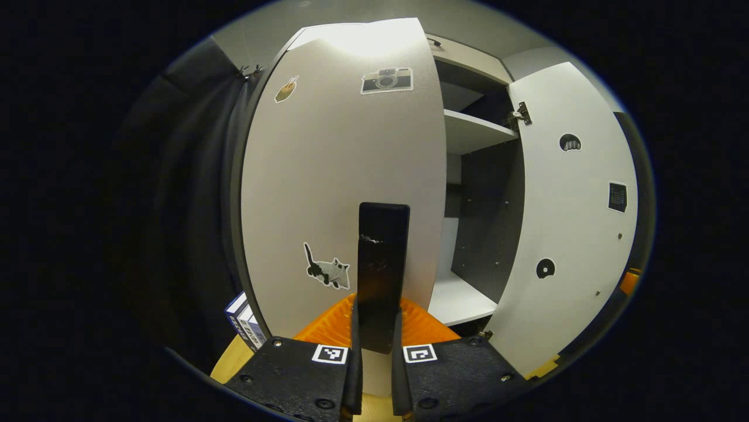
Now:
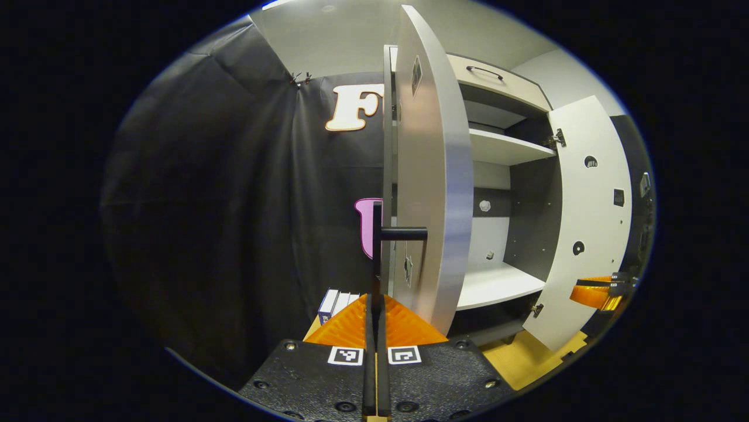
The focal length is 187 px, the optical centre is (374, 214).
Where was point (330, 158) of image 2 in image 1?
hidden
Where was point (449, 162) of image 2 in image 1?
moved
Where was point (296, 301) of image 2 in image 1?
hidden
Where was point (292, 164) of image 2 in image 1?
[223, 160]
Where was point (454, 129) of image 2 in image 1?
moved
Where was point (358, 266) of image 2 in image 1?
hidden
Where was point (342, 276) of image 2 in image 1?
hidden
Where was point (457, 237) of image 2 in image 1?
moved
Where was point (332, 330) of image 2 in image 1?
on the gripper
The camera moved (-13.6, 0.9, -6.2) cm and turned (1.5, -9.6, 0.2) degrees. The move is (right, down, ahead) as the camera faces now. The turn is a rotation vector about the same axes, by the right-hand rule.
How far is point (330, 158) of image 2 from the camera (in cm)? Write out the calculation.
Same point in image 1: hidden, so can't triangulate
Depth by eye ≈ 59.3 cm
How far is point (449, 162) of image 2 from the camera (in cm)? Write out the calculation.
Same point in image 1: it moved, so can't triangulate
Depth by eye ≈ 8.8 cm
